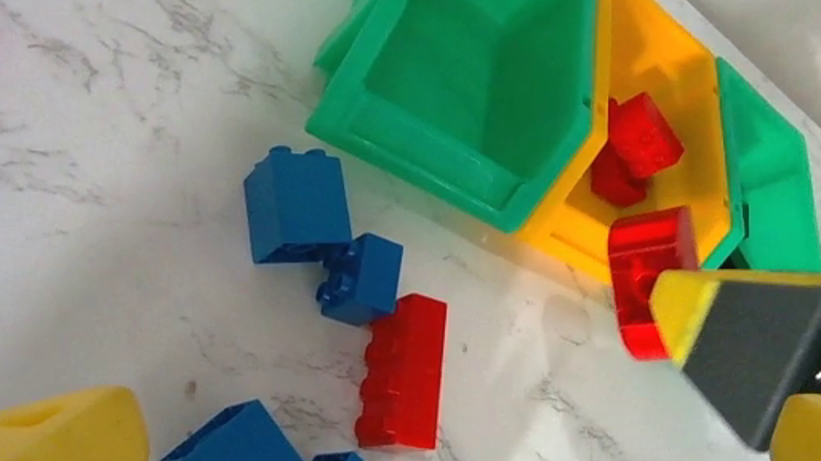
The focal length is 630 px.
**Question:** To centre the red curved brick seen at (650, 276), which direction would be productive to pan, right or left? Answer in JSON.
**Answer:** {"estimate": "right"}

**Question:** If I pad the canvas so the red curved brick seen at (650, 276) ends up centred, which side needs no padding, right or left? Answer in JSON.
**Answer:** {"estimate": "left"}

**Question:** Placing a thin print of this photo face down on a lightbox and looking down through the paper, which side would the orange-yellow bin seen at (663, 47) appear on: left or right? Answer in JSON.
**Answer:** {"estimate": "left"}

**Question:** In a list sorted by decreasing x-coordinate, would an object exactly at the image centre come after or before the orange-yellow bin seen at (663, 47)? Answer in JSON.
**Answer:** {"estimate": "after"}

